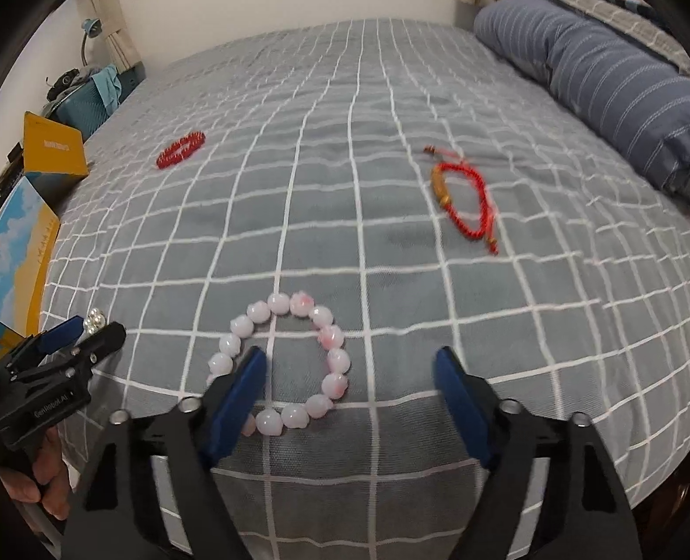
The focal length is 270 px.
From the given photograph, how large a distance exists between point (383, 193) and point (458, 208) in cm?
5.3

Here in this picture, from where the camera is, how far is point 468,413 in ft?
0.243

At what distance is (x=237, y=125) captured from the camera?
0.937 feet

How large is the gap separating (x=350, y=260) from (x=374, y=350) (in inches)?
2.14

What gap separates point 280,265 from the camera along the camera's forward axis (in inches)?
6.17

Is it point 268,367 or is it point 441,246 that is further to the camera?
point 441,246

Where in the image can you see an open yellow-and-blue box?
[22, 241]

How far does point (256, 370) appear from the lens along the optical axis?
4.04 inches

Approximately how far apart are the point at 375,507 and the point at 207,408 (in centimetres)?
8.1

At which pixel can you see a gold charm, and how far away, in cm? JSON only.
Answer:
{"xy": [439, 183], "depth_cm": 17.7}

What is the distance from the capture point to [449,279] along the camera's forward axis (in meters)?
0.145

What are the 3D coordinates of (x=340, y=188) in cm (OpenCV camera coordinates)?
(-0.3, -6.6, 18.8)

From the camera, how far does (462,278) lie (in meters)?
0.145

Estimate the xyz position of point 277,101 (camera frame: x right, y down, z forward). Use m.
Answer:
(-0.102, -0.263, 0.328)

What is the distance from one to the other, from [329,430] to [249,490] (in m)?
0.050

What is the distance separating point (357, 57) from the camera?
48.8 cm

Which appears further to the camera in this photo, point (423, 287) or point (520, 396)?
point (423, 287)

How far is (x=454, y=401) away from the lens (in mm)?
86

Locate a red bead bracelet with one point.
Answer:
[180,148]

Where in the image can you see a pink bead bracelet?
(281, 361)

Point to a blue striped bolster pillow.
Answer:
[609,80]

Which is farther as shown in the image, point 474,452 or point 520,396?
point 520,396
